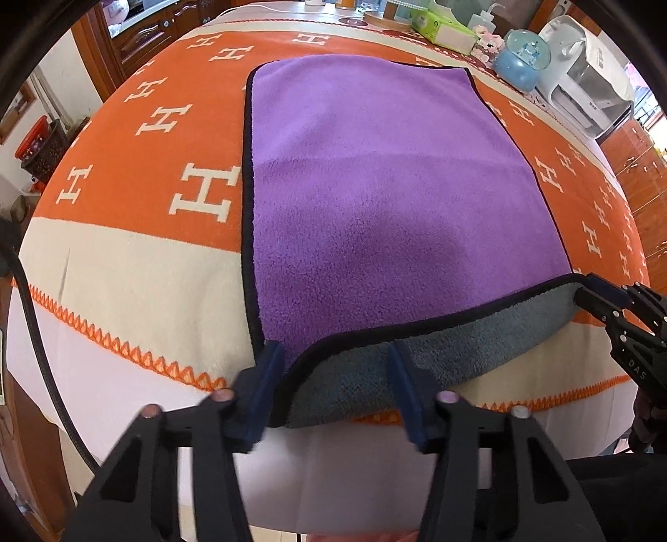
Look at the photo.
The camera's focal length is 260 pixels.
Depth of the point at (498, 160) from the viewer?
19.3 centimeters
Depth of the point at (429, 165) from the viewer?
17.3 centimeters
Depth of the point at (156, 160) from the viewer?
15.3 centimeters
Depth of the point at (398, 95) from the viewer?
19.7 centimeters
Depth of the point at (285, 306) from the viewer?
13.1 centimeters
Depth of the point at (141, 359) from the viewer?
11.6 centimeters
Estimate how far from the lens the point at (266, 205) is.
14.7 centimeters
